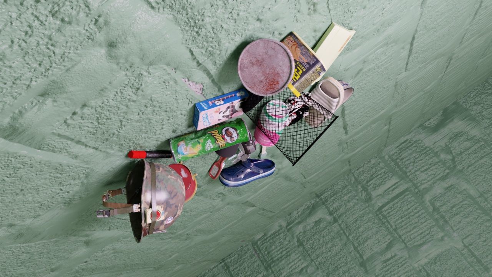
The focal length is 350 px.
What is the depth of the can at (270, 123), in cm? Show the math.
Edge pixels: (284, 102), (258, 143)
Real span ≈ 16.0 cm
Span in the image = √((284 − 258)² + (143 − 102)²) = 49 px
Depth = focal length × real span ÷ span in the image = 350 × 16.0 ÷ 49 = 114.3 cm
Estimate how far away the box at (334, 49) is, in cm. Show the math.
Edge pixels: (354, 30), (325, 69)
Real span ≈ 14.4 cm
Span in the image = √((354 − 325)² + (69 − 30)²) = 49 px
Depth = focal length × real span ÷ span in the image = 350 × 14.4 ÷ 49 = 102.9 cm
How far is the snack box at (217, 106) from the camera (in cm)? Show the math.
Edge pixels: (193, 115), (248, 95)
Real span ≈ 16.2 cm
Span in the image = √((248 − 193)² + (115 − 95)²) = 59 px
Depth = focal length × real span ÷ span in the image = 350 × 16.2 ÷ 59 = 96.1 cm
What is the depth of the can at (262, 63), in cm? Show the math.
Edge pixels: (265, 38), (265, 96)
Real span ≈ 13.6 cm
Span in the image = 96 − 38 = 58 px
Depth = focal length × real span ÷ span in the image = 350 × 13.6 ÷ 58 = 82.1 cm
